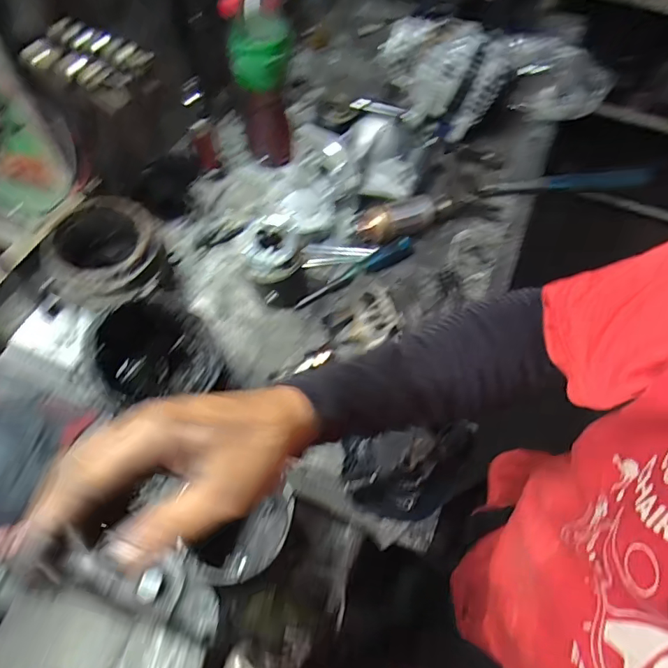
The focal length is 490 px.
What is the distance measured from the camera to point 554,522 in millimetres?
402

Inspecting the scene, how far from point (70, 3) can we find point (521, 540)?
712 millimetres

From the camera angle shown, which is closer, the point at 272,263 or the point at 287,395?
the point at 287,395

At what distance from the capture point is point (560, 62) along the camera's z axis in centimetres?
85.3

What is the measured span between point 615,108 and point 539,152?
88.5 cm

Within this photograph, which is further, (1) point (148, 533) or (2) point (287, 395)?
(2) point (287, 395)

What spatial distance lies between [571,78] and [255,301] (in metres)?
0.674

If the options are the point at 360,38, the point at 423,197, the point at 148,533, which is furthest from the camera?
the point at 360,38

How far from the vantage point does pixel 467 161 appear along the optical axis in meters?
0.806

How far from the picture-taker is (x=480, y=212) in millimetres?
754

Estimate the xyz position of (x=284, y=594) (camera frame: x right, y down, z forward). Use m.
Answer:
(-0.049, 0.260, 0.485)

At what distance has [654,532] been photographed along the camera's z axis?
0.881 feet

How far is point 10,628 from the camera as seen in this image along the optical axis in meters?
0.300

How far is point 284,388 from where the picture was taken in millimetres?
295

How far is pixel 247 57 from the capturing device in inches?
24.92

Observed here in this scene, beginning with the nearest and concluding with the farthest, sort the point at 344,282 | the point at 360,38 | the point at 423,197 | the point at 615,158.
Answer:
the point at 344,282
the point at 423,197
the point at 360,38
the point at 615,158

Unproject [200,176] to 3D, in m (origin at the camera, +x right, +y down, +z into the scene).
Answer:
(-0.208, -0.245, 0.757)

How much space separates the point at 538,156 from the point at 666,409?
0.677 meters

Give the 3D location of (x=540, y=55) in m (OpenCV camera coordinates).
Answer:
(0.366, -0.494, 0.861)

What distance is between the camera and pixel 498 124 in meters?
0.852

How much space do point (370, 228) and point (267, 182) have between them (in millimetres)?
209

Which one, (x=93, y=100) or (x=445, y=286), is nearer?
(x=93, y=100)

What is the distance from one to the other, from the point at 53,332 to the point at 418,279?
1.645ft
